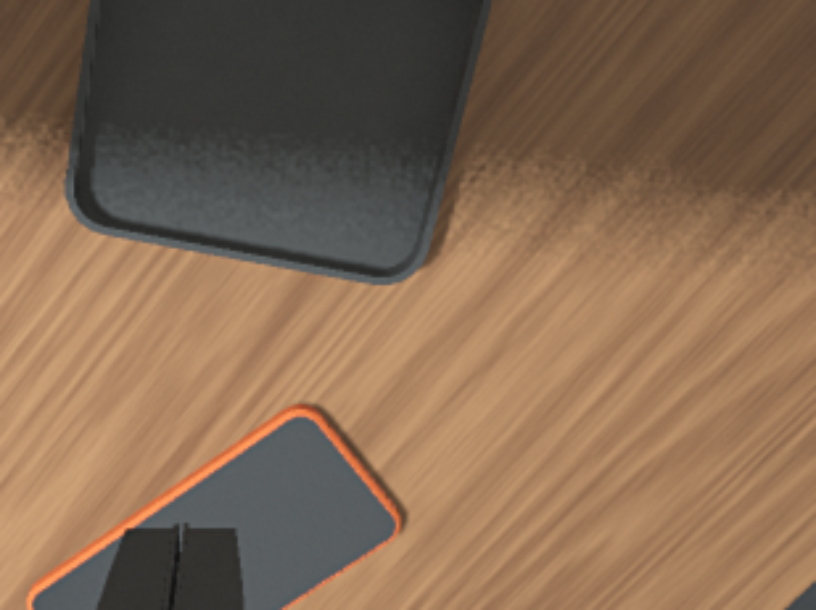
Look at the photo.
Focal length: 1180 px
the phone at (275, 510) left or right of hand:
right
L/R of the tray at (270, 83) w.r.t. gripper:
right
the surface at (106, 99) left/right of gripper:
left
fingertip plane to the phone at (275, 510):
9.9 in
TCP approach distance the tray at (270, 83):
10.0 in
